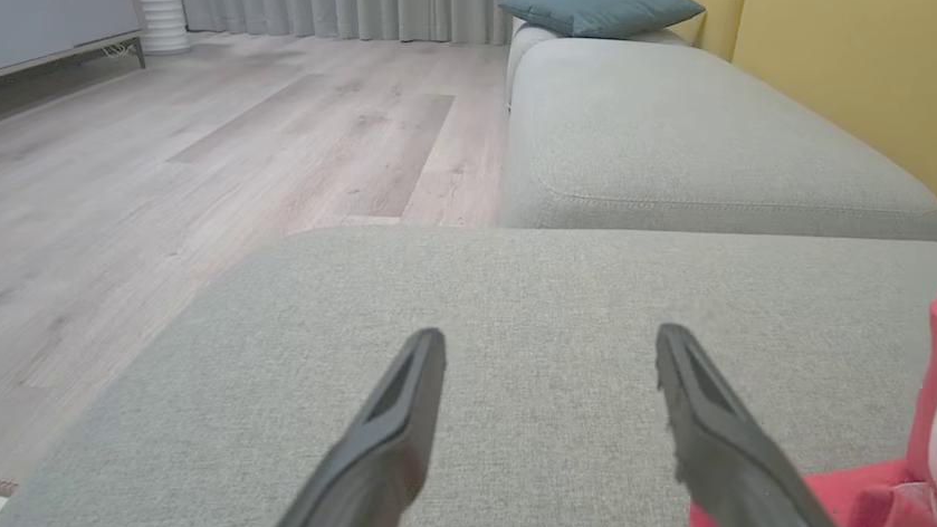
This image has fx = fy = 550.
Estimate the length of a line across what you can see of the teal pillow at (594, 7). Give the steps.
True size ≈ 64.1 cm
Edge pixels: (500, 7), (703, 7)
Size in pixels = 703 - 500 = 203 px
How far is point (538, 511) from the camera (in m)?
0.230
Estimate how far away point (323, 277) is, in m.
0.393
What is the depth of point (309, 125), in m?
1.852
